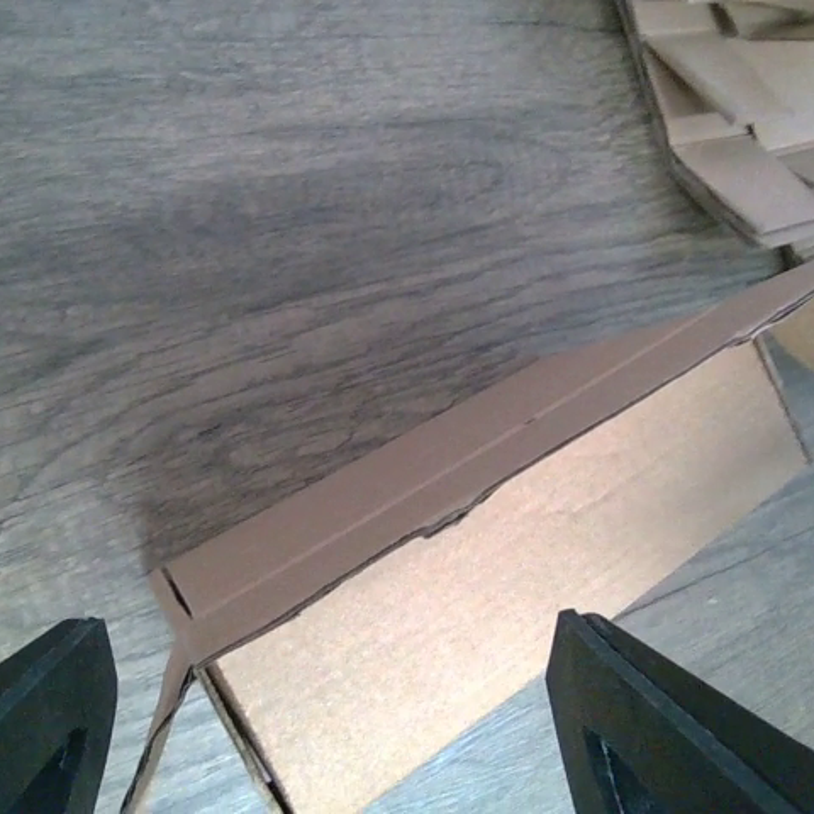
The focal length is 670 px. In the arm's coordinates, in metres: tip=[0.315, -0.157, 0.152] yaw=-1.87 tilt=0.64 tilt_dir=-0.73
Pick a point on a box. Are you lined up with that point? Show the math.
Box: pixel (362, 619)
Where the gripper would land if lowered straight down: (266, 609)
Offset right in the picture ≈ 0.021 m
Offset up in the picture ≈ -0.003 m
Picture right, in the arm's axes = (cos(yaw), sin(yaw)) = (cos(-1.87), sin(-1.87)) = (-0.295, -0.956)
Picture up, in the arm's axes = (-sin(yaw), cos(yaw)) = (0.956, -0.295)
Move = offset right × picture right + offset up × picture up = 0.021 × (-0.295, -0.956) + (-0.003) × (0.956, -0.295) = (-0.009, -0.019) m
Target = tip + move = (0.315, -0.157) + (-0.009, -0.019) = (0.306, -0.176) m
Distance to move = √((-0.009)² + (-0.019)²) = 0.021 m
Lined up (within 0.02 m)? 0.021 ≥ 0.02, so no
